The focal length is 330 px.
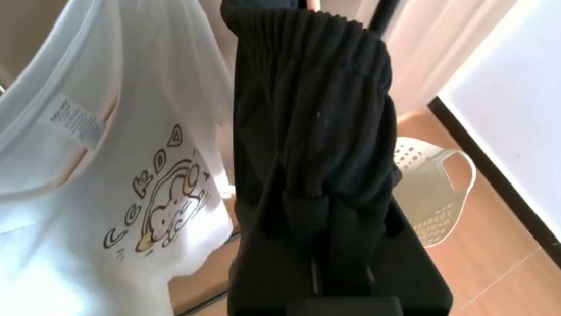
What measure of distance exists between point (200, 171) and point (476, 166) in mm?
1455

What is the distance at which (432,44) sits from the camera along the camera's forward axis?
1073 millimetres

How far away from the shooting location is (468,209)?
4.775 feet

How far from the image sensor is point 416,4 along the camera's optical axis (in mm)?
809

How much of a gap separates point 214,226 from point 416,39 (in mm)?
793

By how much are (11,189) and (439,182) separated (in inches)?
47.77

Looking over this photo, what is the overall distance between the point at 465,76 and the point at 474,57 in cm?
9.9

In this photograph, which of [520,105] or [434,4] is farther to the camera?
[520,105]

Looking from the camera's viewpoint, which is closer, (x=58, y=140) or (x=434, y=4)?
(x=58, y=140)

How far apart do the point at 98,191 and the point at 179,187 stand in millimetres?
194

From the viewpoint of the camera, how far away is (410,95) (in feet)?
4.673

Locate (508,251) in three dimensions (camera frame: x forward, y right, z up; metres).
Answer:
(1.371, 0.974, -0.399)

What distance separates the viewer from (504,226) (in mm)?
1426

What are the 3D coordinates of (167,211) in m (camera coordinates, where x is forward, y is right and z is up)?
(0.505, -0.168, -0.080)

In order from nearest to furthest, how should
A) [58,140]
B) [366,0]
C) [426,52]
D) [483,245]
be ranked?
[58,140]
[366,0]
[426,52]
[483,245]

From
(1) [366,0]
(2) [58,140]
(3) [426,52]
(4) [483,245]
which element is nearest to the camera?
(2) [58,140]

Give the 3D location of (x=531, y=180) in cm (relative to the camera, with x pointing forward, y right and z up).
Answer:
(132.2, 104.2, -9.5)

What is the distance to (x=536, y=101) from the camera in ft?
3.908

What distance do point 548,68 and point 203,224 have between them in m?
1.265

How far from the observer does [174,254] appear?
635 millimetres

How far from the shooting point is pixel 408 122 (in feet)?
5.356

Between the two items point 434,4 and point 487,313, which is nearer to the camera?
point 434,4

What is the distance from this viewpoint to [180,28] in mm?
383
